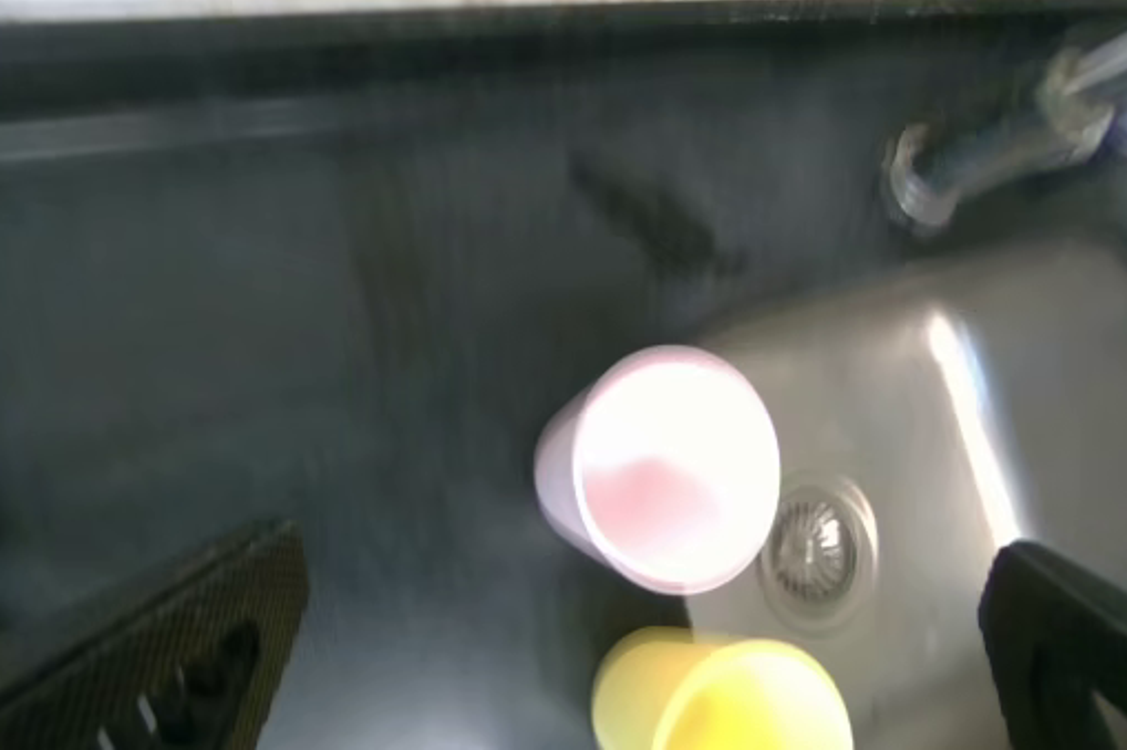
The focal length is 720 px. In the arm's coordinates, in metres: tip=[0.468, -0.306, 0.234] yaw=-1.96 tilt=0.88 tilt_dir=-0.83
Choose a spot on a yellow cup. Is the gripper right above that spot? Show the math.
Yellow cup: pixel (678, 709)
Spot straight below the gripper: (388, 586)
Error right in the picture ≈ 0.080 m
Error up in the picture ≈ -0.032 m
Picture right, in the arm's axes = (cos(yaw), sin(yaw)) = (cos(-1.96), sin(-1.96)) = (-0.379, -0.925)
Picture up, in the arm's axes = (-sin(yaw), cos(yaw)) = (0.925, -0.379)
Move = error right × picture right + error up × picture up = 0.080 × (-0.379, -0.925) + (-0.032) × (0.925, -0.379) = (-0.060, -0.062) m
Target = tip + move = (0.468, -0.306) + (-0.060, -0.062) = (0.408, -0.368) m
Length of the move = √((-0.060)² + (-0.062)²) = 0.086 m
Lined up (within 0.02 m)? 0.086 ≥ 0.02, so no
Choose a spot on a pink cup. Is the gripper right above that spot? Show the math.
Pink cup: pixel (694, 439)
Spot straight below the gripper: (388, 586)
Error right in the picture ≈ 0.094 m
Error up in the picture ≈ 0.057 m
Picture right, in the arm's axes = (cos(yaw), sin(yaw)) = (cos(-1.96), sin(-1.96)) = (-0.379, -0.925)
Picture up, in the arm's axes = (-sin(yaw), cos(yaw)) = (0.925, -0.379)
Move = error right × picture right + error up × picture up = 0.094 × (-0.379, -0.925) + 0.057 × (0.925, -0.379) = (0.017, -0.109) m
Target = tip + move = (0.468, -0.306) + (0.017, -0.109) = (0.485, -0.415) m
Length of the move = √(0.017² + (-0.109)²) = 0.110 m
Lined up (within 0.02 m)? 0.110 ≥ 0.02, so no
